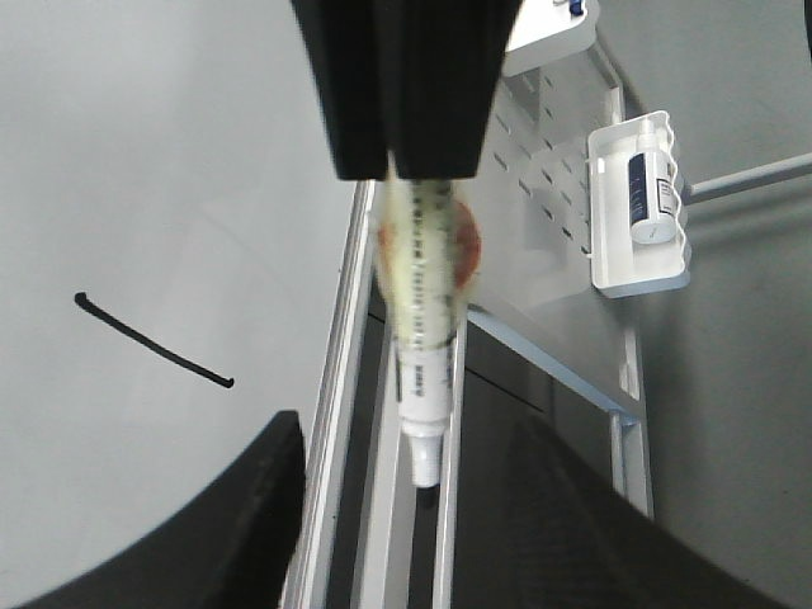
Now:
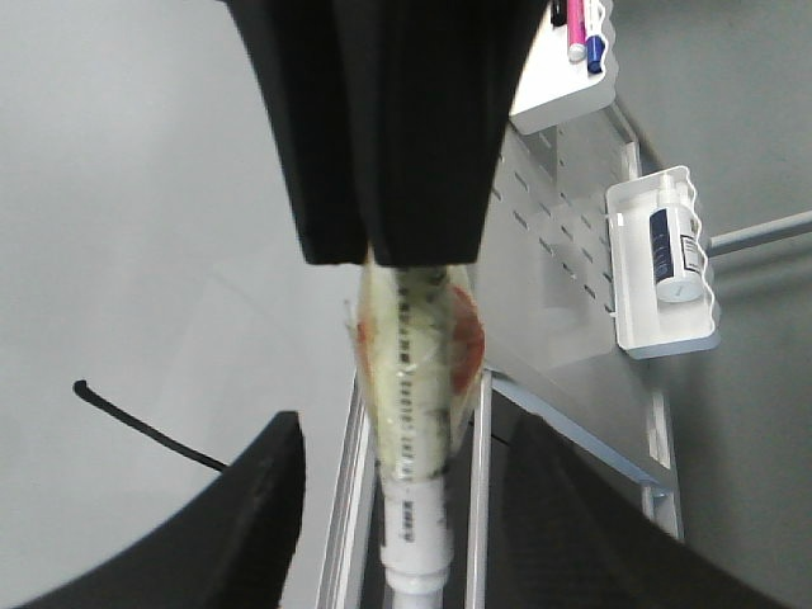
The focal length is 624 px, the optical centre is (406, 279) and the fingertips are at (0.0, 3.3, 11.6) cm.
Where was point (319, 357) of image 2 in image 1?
[303, 290]
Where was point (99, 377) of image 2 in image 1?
[97, 292]
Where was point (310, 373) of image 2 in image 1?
[294, 305]
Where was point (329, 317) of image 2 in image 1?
[313, 254]
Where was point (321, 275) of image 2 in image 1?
[306, 215]
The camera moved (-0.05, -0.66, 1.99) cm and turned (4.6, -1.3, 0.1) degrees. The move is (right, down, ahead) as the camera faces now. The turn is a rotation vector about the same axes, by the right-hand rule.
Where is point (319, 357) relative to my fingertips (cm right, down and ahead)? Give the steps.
In image 1: (303, 290)
Lens distortion: small
Without the rotation = (303, 290) rotated by (-4.6, 1.3, -0.1) degrees = (317, 340)
Parallax in y = 340 - 357 = -17 px
Pixels from centre = 340 - 279 = 61 px
Depth = (focal length × move down - pixels from centre × move ahead) / parallax = (624 × (-0.66) - 61 × 1.99) / (-17) = (-411.84 - 121.39) / (-17) = -533.23 / (-17) = 31.4 cm
Right of the camera = (x - centre x) × depth / focal length = (319 - 406) × 31.4 / 624 = -4.4 cm
Down from the camera = (y - centre y) × depth / focal length = (357 - 279) × 31.4 / 624 = 3.9 cm
Offset = (right, down, depth) - fingertips = (-4.4, 3.9, 31.4) - (0.0, 3.3, 11.6) = (-4.4, 0.6, 19.8) cm
Between the fingers? no
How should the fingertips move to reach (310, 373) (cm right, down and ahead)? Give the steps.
In image 1: (294, 305)
Lens distortion: small
Without the rotation = (294, 305) rotated by (-4.6, 1.3, -0.1) degrees = (308, 355)
Parallax in y = 355 - 373 = -18 px
Pixels from centre = 355 - 279 = 76 px
Depth = (focal length × move down - pixels from centre × move ahead) / parallax = (624 × (-0.66) - 76 × 1.99) / (-18) = (-411.84 - 151.24) / (-18) = -563.08 / (-18) = 31.3 cm
Right of the camera = (x - centre x) × depth / focal length = (310 - 406) × 31.3 / 624 = -4.8 cm
Down from the camera = (y - centre y) × depth / focal length = (373 - 279) × 31.3 / 624 = 4.7 cm
Offset = (right, down, depth) - fingertips = (-4.8, 4.7, 31.3) - (0.0, 3.3, 11.6) = (-4.8, 1.4, 19.7) cm
Between the fingers? no
